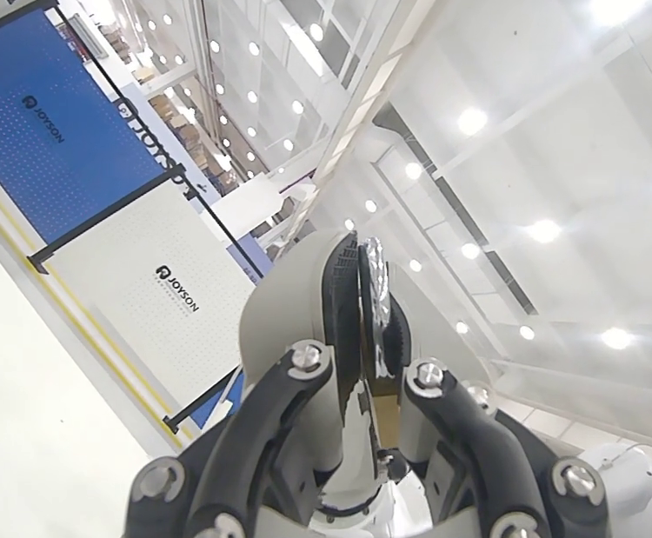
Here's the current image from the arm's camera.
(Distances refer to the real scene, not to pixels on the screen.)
Q1. Based on this photo, what's the distance between the point at (79, 476) and the point at (167, 21)?
A1. 29.5 ft

Q2. Need depth of the point at (540, 236) from the camera.
A2. 15.3 ft

Q3. What is the distance between the camera and the point at (174, 374)?
A3. 7.3 ft

Q4. Given the point at (123, 220) and the point at (405, 74), return the one farther from the camera.
A4. the point at (405, 74)

Q5. What's the camera's distance to the point at (557, 65)?
A5. 10.8 ft

Q6. For the point at (167, 21) and the point at (79, 476), which is farther from the camera?
A6. the point at (167, 21)

